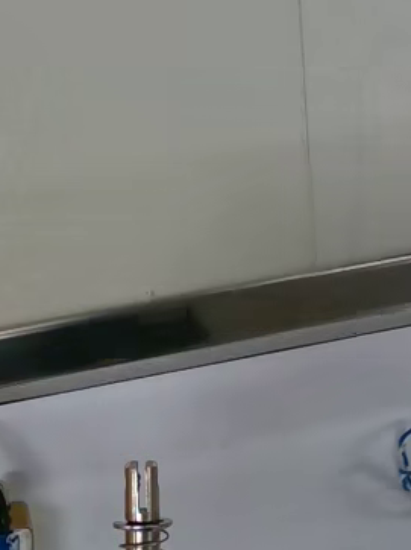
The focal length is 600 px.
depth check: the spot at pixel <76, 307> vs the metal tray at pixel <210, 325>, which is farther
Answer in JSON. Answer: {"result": "spot at pixel <76, 307>"}
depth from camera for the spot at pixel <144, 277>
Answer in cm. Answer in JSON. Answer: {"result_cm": 15.4}
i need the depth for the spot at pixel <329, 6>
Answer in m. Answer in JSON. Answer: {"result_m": 0.159}
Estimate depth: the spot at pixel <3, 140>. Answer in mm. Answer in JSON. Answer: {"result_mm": 143}
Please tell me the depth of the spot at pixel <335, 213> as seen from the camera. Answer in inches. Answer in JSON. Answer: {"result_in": 6.5}
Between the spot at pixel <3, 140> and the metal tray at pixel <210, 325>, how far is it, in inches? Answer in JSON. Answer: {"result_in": 2.7}
